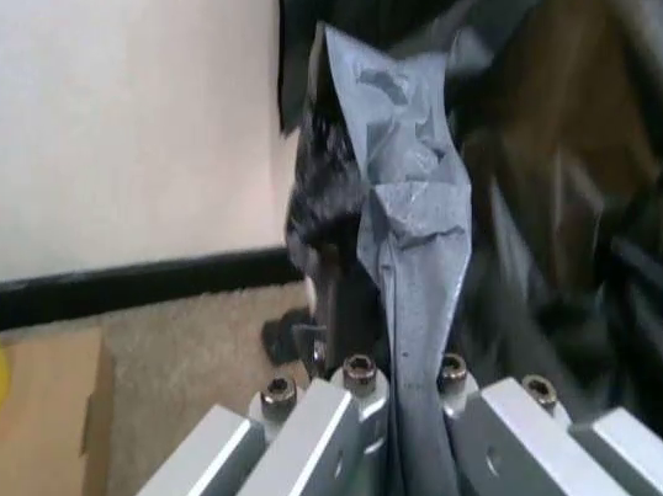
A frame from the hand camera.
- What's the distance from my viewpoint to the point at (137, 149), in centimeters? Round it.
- 45 centimeters
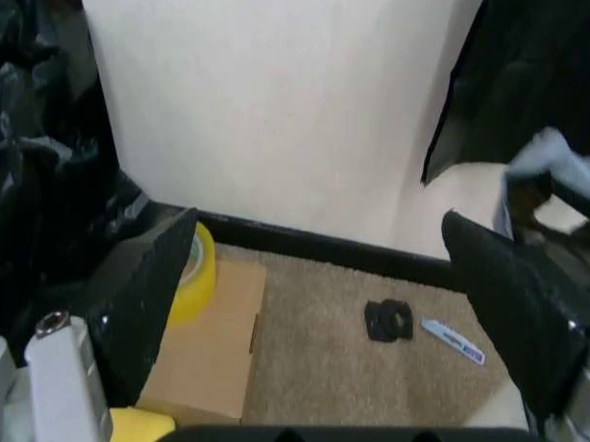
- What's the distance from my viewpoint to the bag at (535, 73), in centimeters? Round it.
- 37 centimeters
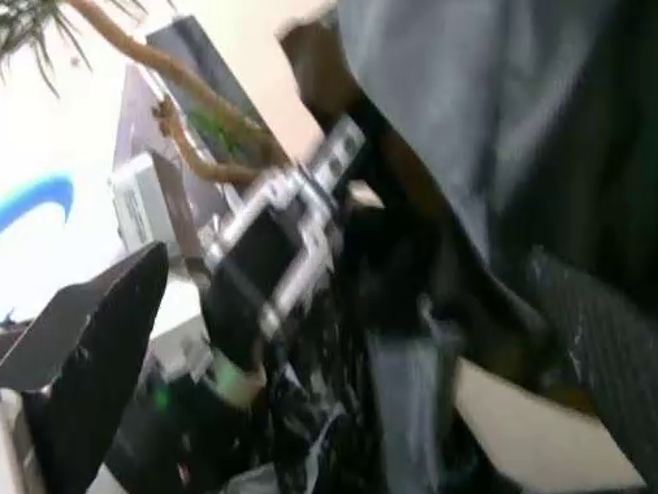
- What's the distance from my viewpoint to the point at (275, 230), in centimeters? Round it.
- 19 centimeters
